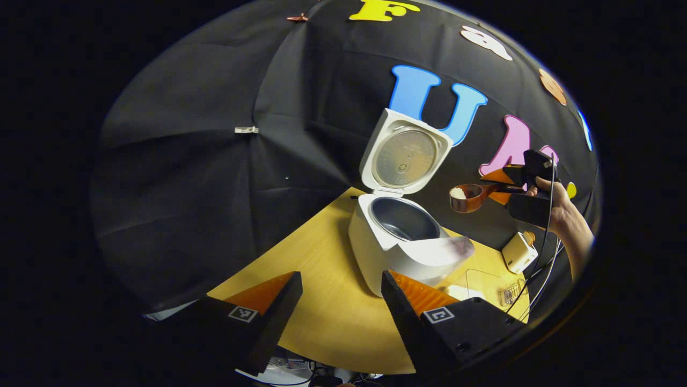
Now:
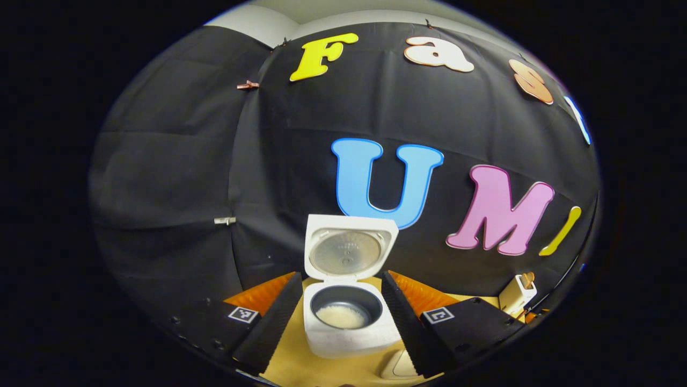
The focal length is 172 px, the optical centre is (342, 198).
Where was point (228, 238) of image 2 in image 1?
[245, 154]
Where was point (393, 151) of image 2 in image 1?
[449, 85]
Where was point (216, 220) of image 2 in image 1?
[236, 129]
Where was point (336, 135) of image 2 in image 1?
[398, 62]
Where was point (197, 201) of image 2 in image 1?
[219, 107]
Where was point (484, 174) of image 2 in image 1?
[514, 122]
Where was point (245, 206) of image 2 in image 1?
[271, 117]
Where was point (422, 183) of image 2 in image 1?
[469, 114]
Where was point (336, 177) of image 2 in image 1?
[392, 93]
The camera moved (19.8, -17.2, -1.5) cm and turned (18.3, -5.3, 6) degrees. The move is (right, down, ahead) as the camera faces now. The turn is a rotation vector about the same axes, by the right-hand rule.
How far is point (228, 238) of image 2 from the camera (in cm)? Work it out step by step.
In image 1: (245, 154)
Lens distortion: too large to triangulate
Depth ≈ 64.0 cm
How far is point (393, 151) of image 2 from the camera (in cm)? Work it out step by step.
In image 1: (449, 85)
Lens distortion: too large to triangulate
Depth ≈ 46.4 cm
